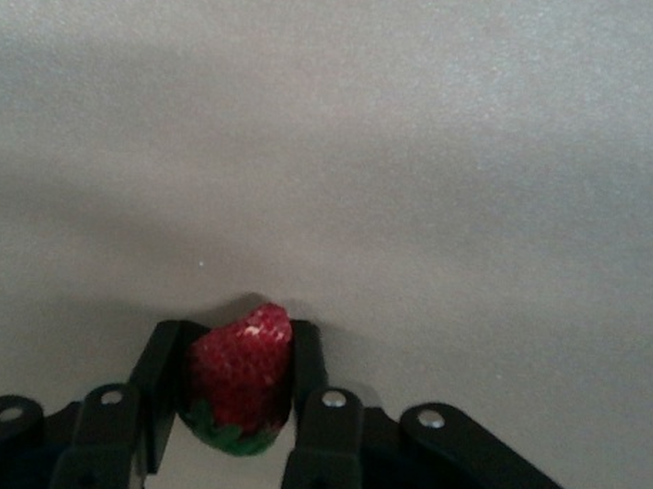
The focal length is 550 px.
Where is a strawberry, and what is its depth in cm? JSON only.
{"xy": [235, 398], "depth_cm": 13.6}
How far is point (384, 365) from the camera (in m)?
0.157
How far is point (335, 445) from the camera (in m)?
0.099
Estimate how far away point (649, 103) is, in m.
0.146
